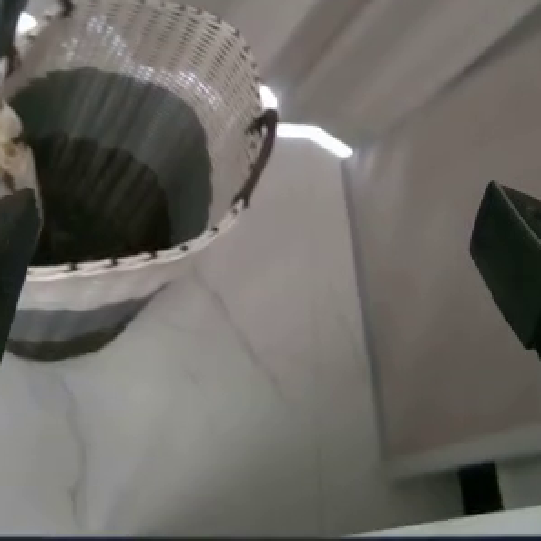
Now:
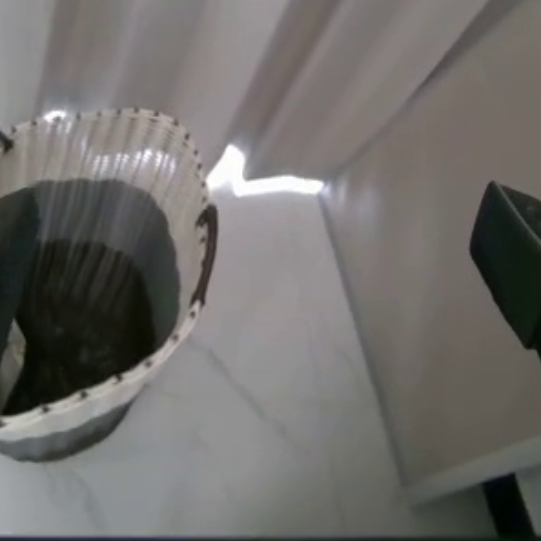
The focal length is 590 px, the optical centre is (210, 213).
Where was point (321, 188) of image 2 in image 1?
[348, 154]
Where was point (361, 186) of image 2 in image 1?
[390, 159]
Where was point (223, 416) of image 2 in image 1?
[218, 355]
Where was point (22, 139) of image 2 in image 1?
[82, 9]
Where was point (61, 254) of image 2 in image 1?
[86, 156]
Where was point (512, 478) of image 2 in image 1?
[491, 466]
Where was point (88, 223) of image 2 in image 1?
[122, 126]
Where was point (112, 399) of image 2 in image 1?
[138, 282]
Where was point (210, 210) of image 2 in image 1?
[267, 116]
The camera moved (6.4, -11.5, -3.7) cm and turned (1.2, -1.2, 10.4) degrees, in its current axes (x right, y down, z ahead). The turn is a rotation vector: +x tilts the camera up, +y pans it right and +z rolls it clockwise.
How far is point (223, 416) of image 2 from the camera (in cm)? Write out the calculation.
In image 1: (218, 355)
Lens distortion: small
With the camera's turn undone = (218, 355) rotated by (-1.2, 1.2, -10.4) degrees = (257, 363)
Shift in y = 363 - 416 = -53 px
Pixels from centre = 363 - 213 = 150 px
Depth = (focal length × move down - pixels from centre × move ahead) / shift = (590 × (-11.5) - 150 × (-3.7)) / (-53) = (-6785 - (-555)) / (-53) = -6230 / (-53) = 117.5 cm
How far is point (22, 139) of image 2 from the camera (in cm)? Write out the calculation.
In image 1: (82, 9)
Lens distortion: small
With the camera's turn undone = (82, 9) rotated by (-1.2, 1.2, -10.4) degrees = (62, 49)
Shift in y = 49 - 139 = -90 px
Pixels from centre = 49 - 213 = -164 px
Depth = (focal length × move down - pixels from centre × move ahead) / shift = (590 × (-11.5) - (-164) × (-3.7)) / (-90) = (-6785 - 606.8) / (-90) = -7391.8 / (-90) = 82.1 cm
